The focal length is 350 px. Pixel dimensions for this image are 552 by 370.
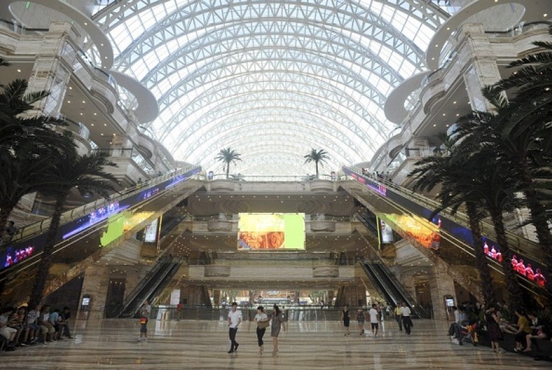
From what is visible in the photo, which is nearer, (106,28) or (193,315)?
(193,315)

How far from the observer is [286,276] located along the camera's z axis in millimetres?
41625

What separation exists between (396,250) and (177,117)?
43648 millimetres

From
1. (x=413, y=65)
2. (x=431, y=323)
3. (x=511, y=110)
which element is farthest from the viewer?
(x=413, y=65)

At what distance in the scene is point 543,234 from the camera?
11383 millimetres

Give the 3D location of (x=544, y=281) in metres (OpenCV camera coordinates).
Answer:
(9.23, 3.33, 12.08)

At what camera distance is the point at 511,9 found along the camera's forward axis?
2750cm

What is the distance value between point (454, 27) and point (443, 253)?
61.6ft

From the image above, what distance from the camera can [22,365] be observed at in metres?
7.45

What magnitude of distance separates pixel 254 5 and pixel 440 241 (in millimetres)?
39319

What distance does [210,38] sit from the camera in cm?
4888

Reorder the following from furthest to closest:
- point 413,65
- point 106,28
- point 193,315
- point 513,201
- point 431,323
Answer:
point 413,65
point 106,28
point 193,315
point 431,323
point 513,201

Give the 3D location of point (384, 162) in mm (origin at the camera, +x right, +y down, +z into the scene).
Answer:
(14801, -3123, 47812)

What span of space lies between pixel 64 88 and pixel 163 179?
365 inches

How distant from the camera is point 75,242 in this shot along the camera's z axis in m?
16.1

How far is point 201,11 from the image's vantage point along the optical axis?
42.2 meters

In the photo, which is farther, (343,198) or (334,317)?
(343,198)

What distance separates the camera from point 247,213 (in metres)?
43.4

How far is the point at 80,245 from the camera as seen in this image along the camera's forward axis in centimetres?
1636

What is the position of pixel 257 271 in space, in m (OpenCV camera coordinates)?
(-2.25, 10.21, 41.62)

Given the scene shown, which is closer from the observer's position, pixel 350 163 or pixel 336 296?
pixel 336 296

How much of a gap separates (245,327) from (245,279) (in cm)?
2084

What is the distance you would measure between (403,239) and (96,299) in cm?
2559
